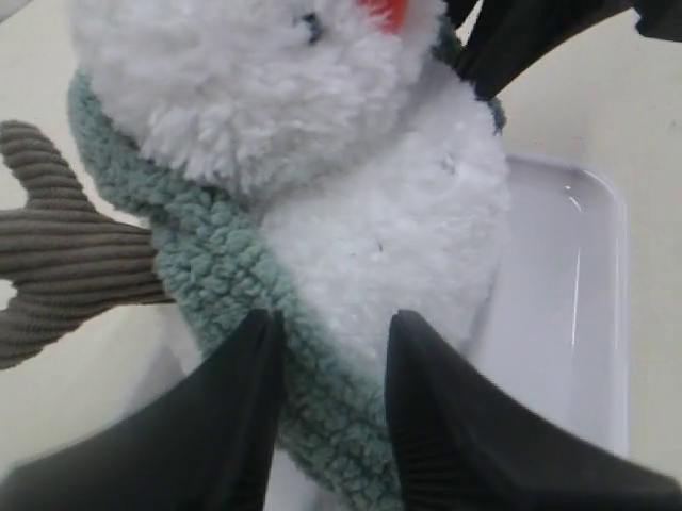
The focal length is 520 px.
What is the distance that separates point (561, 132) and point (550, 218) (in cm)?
7.4

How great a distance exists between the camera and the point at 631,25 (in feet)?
1.323

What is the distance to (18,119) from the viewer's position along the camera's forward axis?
0.375 m

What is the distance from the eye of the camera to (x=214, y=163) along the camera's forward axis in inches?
4.63

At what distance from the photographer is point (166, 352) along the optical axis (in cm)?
25.5

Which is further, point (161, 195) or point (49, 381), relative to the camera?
point (49, 381)

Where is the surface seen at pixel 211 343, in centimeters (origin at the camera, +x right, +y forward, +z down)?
(-2.9, 11.9, 2.5)

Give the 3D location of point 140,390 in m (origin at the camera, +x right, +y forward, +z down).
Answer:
(-0.091, 0.242, 0.073)

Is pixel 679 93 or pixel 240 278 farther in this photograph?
pixel 679 93

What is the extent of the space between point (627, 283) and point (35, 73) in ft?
1.384

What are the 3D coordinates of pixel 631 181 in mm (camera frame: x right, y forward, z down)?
(168, 305, -29)

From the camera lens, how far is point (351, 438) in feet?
0.401

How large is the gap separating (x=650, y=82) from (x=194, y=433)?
1.292 ft

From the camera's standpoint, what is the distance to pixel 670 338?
0.245 metres

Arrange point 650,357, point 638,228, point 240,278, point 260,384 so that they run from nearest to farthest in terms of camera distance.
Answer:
point 260,384
point 240,278
point 650,357
point 638,228

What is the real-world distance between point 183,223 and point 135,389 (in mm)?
155

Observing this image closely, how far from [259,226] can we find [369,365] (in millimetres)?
43

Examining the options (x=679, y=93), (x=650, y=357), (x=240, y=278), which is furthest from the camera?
(x=679, y=93)

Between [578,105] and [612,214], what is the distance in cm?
9.7

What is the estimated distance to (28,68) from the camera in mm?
406

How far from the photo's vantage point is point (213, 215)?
12.0 cm

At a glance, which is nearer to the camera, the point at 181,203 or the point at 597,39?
the point at 181,203

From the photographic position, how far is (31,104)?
1.238ft
